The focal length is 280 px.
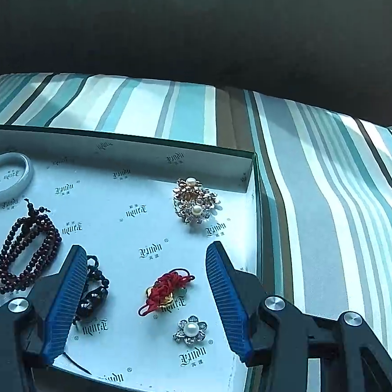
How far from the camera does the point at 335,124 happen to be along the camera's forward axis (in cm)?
41.6

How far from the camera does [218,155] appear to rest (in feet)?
0.868

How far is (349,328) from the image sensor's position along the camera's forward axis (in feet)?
0.224

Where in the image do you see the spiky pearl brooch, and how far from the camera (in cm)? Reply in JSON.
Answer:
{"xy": [194, 201], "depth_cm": 24.3}

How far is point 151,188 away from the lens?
26.6cm

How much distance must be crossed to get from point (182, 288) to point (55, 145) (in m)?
0.203

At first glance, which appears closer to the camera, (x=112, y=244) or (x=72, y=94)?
(x=112, y=244)

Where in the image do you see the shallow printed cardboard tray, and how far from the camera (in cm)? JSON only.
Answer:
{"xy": [108, 145], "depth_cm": 27.1}

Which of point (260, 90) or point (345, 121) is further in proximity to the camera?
point (260, 90)

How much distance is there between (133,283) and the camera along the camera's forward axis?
0.203 m

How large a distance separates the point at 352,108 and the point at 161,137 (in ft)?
2.168

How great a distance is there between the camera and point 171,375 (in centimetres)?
16.2

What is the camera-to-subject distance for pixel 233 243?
236 mm

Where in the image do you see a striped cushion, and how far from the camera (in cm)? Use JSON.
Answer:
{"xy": [348, 195], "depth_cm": 29.9}

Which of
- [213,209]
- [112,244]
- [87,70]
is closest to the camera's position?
[112,244]

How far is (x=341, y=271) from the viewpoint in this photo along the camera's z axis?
22.8 cm

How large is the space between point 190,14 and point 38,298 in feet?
2.147

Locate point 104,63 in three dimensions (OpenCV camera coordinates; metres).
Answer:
(-0.232, -0.352, 0.647)

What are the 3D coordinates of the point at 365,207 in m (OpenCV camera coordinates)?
(0.202, 0.016, 0.282)

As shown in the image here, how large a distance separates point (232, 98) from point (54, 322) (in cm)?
41.5
